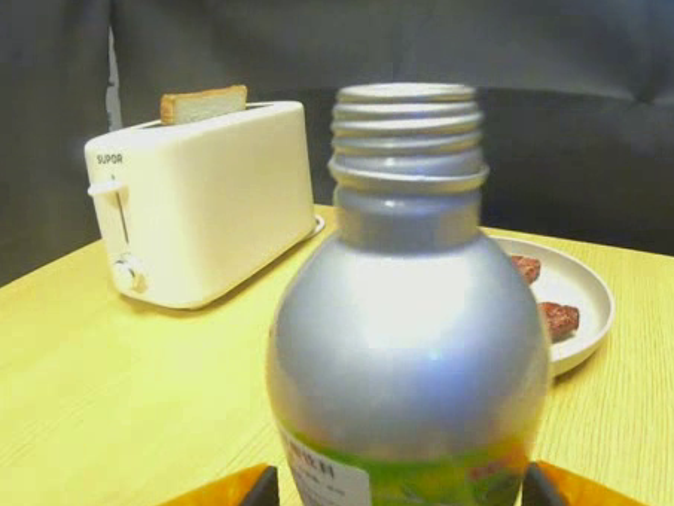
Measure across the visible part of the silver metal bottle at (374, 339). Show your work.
Real size ≈ 5.6 cm
Edge pixels: (277, 312), (547, 387)
Size in the image = √((547 - 277)² + (387 - 312)²) = 280 px
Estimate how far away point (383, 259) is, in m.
0.088
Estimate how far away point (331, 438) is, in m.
0.085
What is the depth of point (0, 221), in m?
0.660
